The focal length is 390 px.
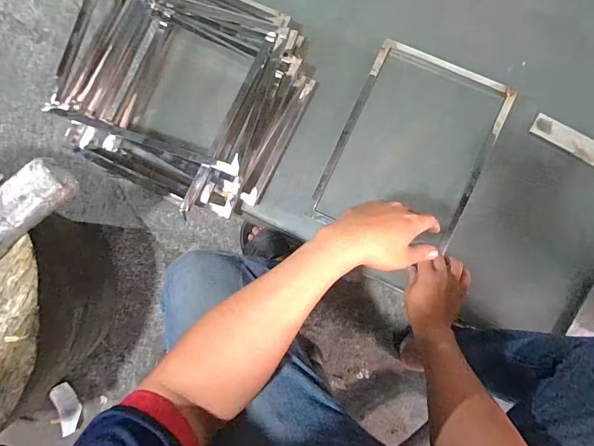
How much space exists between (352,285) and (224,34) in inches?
23.46

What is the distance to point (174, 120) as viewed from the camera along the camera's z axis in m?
0.770

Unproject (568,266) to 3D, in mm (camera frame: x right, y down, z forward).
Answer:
(469, 75, 673)

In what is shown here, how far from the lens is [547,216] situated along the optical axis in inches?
26.98

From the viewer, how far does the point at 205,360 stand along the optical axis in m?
0.364

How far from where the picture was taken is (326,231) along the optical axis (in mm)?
397

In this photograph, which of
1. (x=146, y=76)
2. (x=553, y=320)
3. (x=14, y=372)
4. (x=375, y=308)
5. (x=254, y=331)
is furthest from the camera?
(x=375, y=308)

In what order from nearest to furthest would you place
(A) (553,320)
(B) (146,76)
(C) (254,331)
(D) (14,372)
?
(C) (254,331)
(D) (14,372)
(A) (553,320)
(B) (146,76)

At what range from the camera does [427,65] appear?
27.95 inches

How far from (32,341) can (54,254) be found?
0.459 ft

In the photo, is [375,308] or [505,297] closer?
[505,297]

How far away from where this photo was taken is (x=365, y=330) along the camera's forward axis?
92.1 centimetres

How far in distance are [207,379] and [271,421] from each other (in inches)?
4.17

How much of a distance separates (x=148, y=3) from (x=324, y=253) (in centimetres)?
60.1

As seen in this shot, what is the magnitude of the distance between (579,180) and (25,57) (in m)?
1.308

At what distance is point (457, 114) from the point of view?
2.309ft

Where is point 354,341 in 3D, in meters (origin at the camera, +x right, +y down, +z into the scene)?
(0.135, 0.280, 0.921)

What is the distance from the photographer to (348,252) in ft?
1.273

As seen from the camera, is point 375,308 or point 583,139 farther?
point 375,308

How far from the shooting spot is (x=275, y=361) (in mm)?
394

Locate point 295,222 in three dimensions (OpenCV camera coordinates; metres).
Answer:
(-0.003, -0.002, 0.721)

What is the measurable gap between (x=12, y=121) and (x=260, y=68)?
2.514 ft

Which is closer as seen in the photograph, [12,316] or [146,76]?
[12,316]
